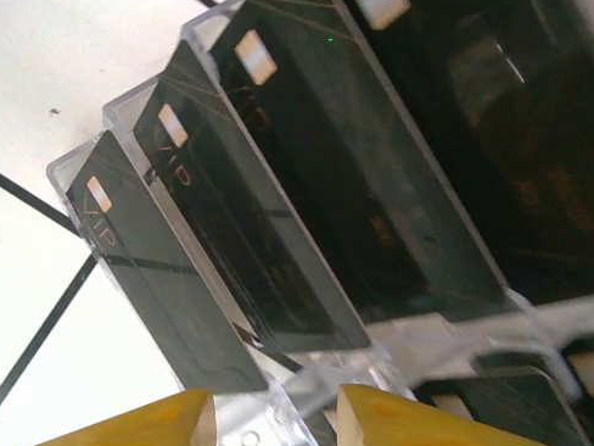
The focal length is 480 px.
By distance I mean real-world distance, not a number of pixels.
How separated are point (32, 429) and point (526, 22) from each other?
18.8 cm

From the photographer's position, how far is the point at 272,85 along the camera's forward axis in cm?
11.7

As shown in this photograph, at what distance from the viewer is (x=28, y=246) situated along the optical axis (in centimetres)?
16.5

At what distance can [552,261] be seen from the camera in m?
0.101

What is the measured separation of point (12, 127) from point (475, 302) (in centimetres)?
16.2

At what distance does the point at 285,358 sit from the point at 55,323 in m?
0.084

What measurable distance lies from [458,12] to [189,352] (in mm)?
121

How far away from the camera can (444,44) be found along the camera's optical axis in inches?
3.89

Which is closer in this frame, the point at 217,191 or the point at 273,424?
the point at 217,191

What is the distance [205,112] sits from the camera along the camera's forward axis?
0.397 ft

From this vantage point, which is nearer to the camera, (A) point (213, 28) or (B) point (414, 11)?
(B) point (414, 11)

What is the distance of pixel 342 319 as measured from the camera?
12.1cm

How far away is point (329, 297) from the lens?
0.121 m

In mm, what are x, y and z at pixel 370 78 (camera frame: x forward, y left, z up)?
(102, -15, 30)

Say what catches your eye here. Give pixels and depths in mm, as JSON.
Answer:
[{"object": "rack", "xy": [424, 329], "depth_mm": 118}, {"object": "cards", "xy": [278, 180], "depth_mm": 125}]

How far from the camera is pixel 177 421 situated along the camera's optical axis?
0.074m

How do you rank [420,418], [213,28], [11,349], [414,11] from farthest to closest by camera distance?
[11,349] → [213,28] → [414,11] → [420,418]

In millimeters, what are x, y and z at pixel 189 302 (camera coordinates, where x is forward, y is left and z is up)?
(141, 32, -24)
